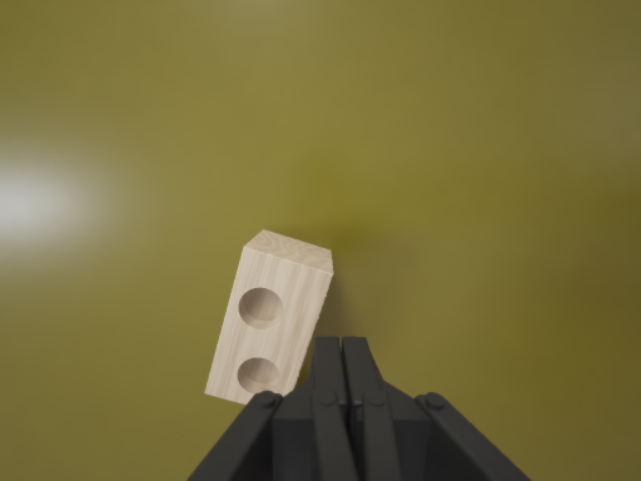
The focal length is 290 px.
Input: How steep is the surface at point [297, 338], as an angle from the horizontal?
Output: 0 deg
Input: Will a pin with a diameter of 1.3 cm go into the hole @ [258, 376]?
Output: yes
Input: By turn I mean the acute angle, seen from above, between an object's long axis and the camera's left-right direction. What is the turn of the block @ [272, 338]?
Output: 72 deg
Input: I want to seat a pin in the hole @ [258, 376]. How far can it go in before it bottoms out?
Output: 0.9 cm
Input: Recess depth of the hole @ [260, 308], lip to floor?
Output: 0.9 cm
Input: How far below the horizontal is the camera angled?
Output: 78 deg
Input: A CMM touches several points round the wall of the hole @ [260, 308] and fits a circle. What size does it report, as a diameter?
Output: 2.3 cm
